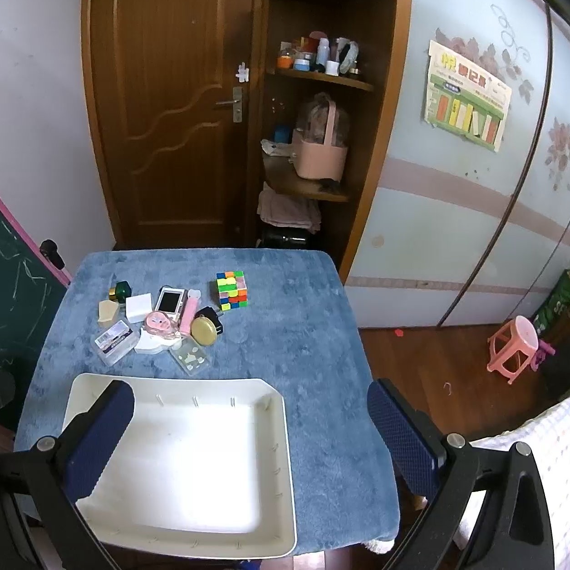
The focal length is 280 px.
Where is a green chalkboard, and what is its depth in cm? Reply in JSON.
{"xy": [14, 280], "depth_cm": 53.6}
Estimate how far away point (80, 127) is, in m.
1.000
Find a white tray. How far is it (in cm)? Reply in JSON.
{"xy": [195, 480], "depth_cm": 34.3}
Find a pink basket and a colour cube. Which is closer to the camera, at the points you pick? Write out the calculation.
Pink basket: at (316, 161), depth: about 89.0 cm
Colour cube: at (230, 282), depth: about 54.6 cm
Compare the depths: 54.6 < 89.0
Answer: colour cube
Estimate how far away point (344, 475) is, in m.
0.352
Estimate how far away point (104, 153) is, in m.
1.235
